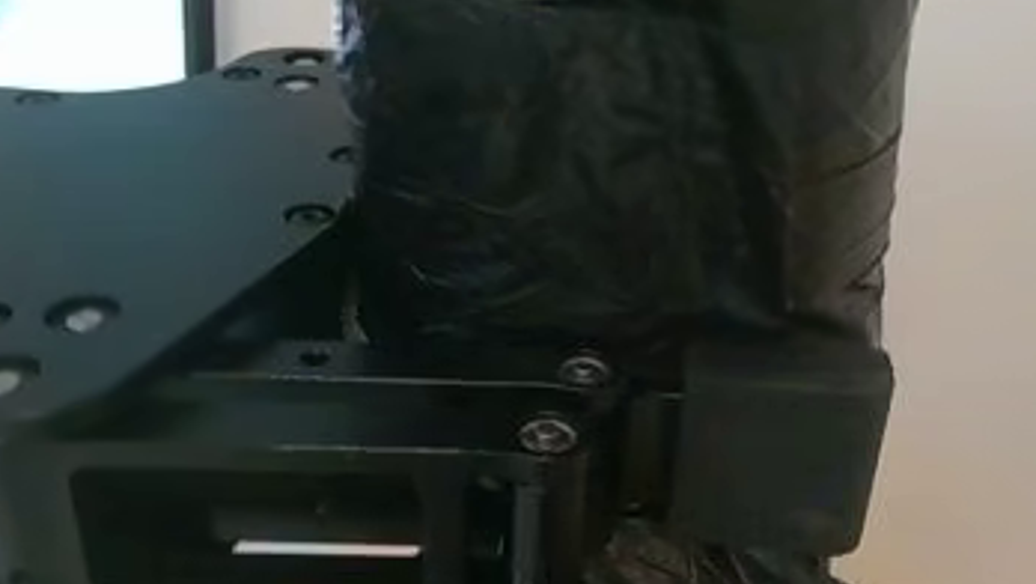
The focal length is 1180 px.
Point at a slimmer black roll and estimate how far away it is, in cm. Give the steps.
Position in the image: (626, 93)
Endpoints: (358, 119), (900, 119)
Span in pixels = 900 − 358 = 542 px
Real span ≈ 4.6 cm
Depth = focal length × real span ÷ span in pixels = 1180 × 4.6 ÷ 542 = 10.0 cm
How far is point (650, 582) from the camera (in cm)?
12.2
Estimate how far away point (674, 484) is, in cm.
11.6
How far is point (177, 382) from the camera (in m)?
0.094
